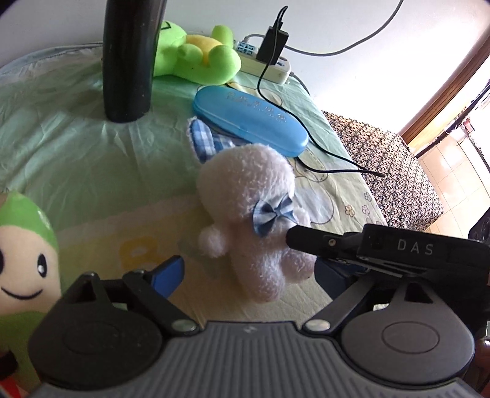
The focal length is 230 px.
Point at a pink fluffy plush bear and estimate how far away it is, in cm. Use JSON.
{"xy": [240, 177], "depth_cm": 14.9}
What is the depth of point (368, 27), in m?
0.421
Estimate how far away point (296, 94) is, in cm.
38.2
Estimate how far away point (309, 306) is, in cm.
18.6
